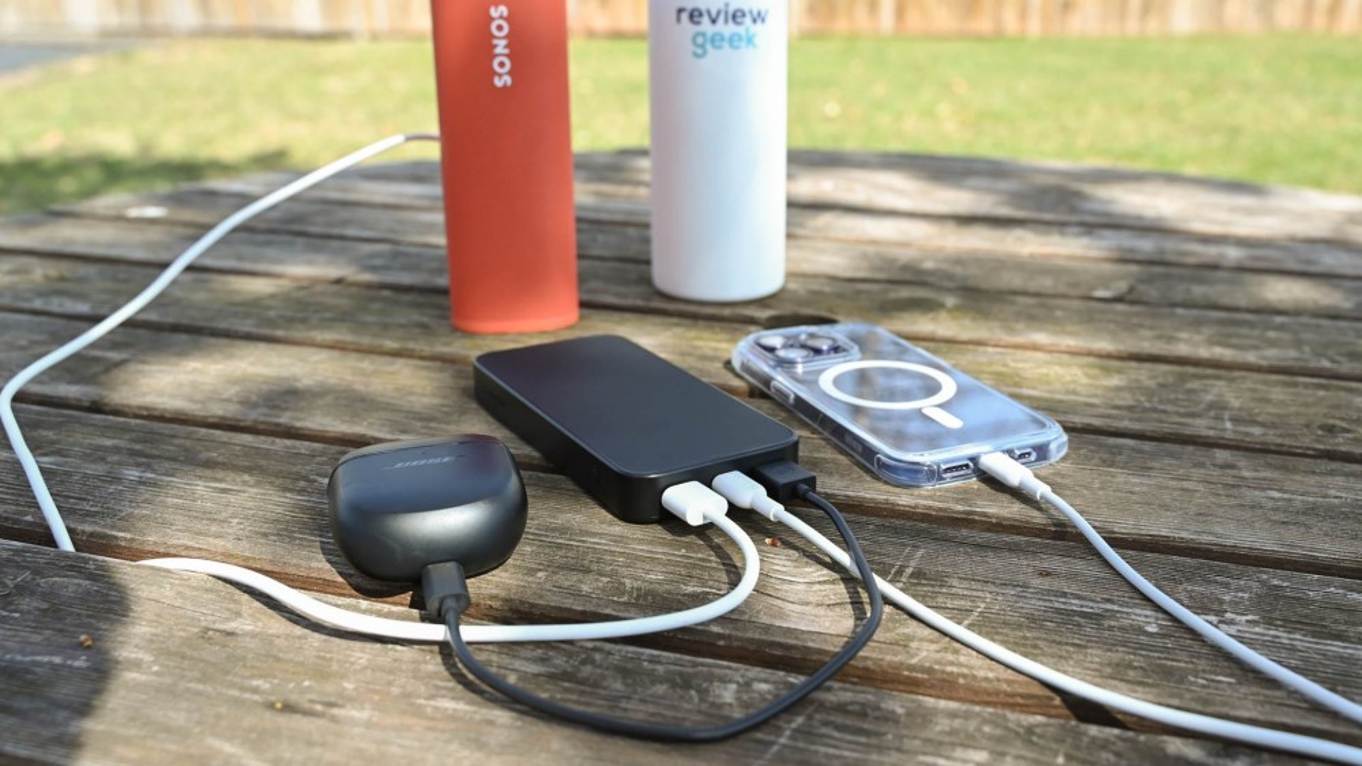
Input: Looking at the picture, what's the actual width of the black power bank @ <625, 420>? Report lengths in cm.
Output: A grasp on the black power bank @ <625, 420> requires a jaw opening of about 6.0 cm.
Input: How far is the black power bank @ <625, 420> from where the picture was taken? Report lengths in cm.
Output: Along the camera's viewing axis, the black power bank @ <625, 420> is 67.3 cm out.
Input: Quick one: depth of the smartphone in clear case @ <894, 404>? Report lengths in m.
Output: Relative to the camera, the smartphone in clear case @ <894, 404> sits at a depth of 0.704 m.
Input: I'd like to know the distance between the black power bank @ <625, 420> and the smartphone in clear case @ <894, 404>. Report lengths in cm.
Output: The straight-line distance between the black power bank @ <625, 420> and the smartphone in clear case @ <894, 404> is 10.9 cm.
